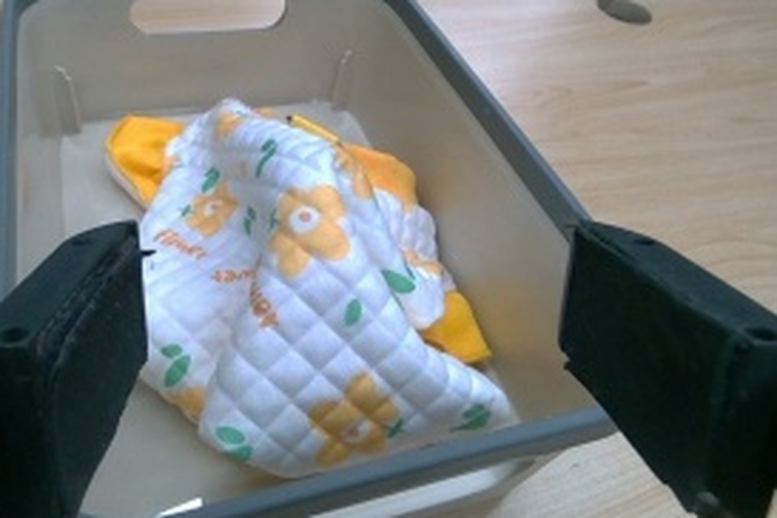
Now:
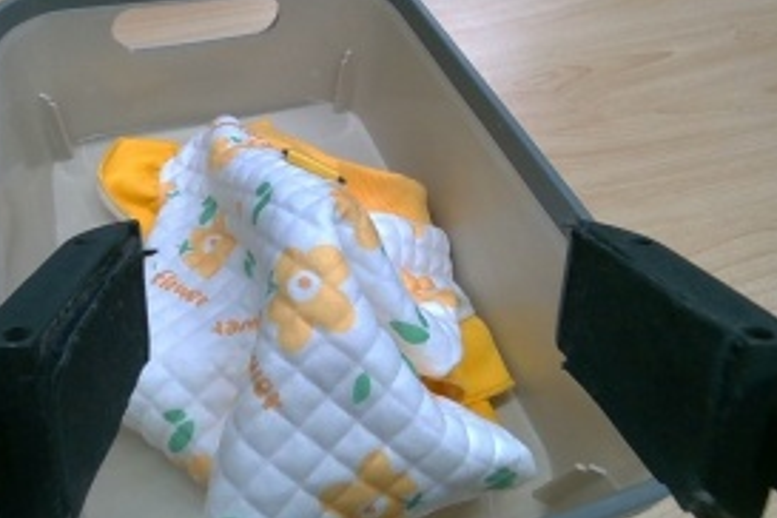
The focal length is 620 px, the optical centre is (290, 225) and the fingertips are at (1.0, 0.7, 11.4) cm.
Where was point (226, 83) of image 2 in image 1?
[231, 75]
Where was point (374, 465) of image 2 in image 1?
[360, 386]
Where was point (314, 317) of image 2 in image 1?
[312, 247]
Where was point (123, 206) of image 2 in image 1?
[129, 175]
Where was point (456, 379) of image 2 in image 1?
[438, 338]
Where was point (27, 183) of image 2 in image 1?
[39, 152]
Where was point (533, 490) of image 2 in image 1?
[505, 426]
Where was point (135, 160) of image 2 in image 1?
[141, 136]
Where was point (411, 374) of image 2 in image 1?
[398, 308]
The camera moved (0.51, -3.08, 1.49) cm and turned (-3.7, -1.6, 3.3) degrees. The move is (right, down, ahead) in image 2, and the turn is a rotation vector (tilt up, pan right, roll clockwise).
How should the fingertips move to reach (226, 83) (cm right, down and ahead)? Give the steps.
Match in image 1: (231, 75)
Lens distortion: small
Without the rotation = (231, 75) rotated by (3.7, 1.6, -3.3) degrees = (238, 36)
Parallax in y = 36 - 83 = -47 px
Pixels from centre = 36 - 225 = -189 px
Depth = (focal length · move down - pixels from centre · move ahead) / parallax = (620 · (-3.08) - (-189) · 1.49) / (-47) = (-1909.6 - (-281.61)) / (-47) = -1627.99 / (-47) = 34.6 cm
Right of the camera = (x - centre x) · depth / focal length = (226 - 290) · 34.6 / 620 = -3.6 cm
Down from the camera = (y - centre y) · depth / focal length = (83 - 225) · 34.6 / 620 = -7.9 cm
From the fingertips = (right, down, depth) - fingertips = (-3.6, -7.9, 34.6) - (1.0, 0.7, 11.4) = (-4.6, -8.6, 23.2) cm
Is that point where the fingertips would close? no
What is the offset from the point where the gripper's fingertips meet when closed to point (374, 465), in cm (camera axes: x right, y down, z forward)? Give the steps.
Match in image 1: (360, 386)
Lens distortion: small
Without the rotation = (360, 386) rotated by (3.7, 1.6, -3.3) degrees = (384, 340)
Parallax in y = 340 - 465 = -125 px
Pixels from centre = 340 - 225 = 115 px
Depth = (focal length · move down - pixels from centre · move ahead) / parallax = (620 · (-3.08) - 115 · 1.49) / (-125) = (-1909.6 - 171.35) / (-125) = -2080.95 / (-125) = 16.6 cm
Right of the camera = (x - centre x) · depth / focal length = (374 - 290) · 16.6 / 620 = 2.2 cm
Down from the camera = (y - centre y) · depth / focal length = (465 - 225) · 16.6 / 620 = 6.4 cm
From the fingertips = (right, down, depth) - fingertips = (2.2, 6.4, 16.6) - (1.0, 0.7, 11.4) = (1.2, 5.7, 5.2) cm
Is that point where the fingertips would close? no
